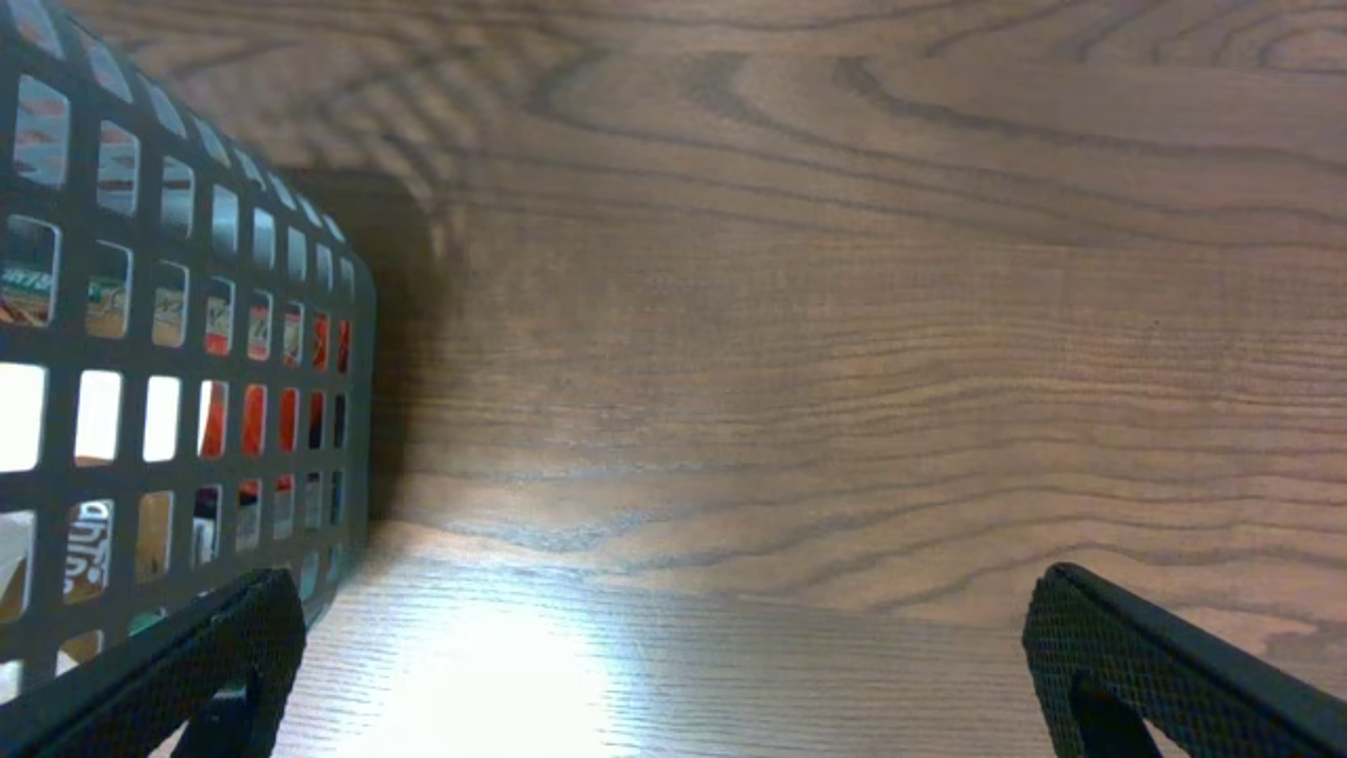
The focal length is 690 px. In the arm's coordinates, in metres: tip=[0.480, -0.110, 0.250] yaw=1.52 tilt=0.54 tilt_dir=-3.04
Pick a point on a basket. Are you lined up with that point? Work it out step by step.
Basket: pixel (190, 291)
Going straight down, the gripper lands at: (714, 498)
Gap right in the image ≈ -0.166 m
Gap up in the image ≈ 0.075 m
Image right, in the arm's axes = (cos(yaw), sin(yaw)) = (cos(1.52), sin(1.52)) = (0.051, 0.999)
Image up, in the arm's axes = (-sin(yaw), cos(yaw)) = (-0.999, 0.051)
Move = gap right * image right + gap up * image up = -0.166 * (0.051, 0.999) + 0.075 * (-0.999, 0.051) = (-0.083, -0.162) m
Target = tip + move = (0.480, -0.110) + (-0.083, -0.162) = (0.397, -0.272) m
Distance to move = sqrt((-0.083)^2 + (-0.162)^2) = 0.182 m
Lined up (within 0.02 m)? 0.182 >= 0.02, so no
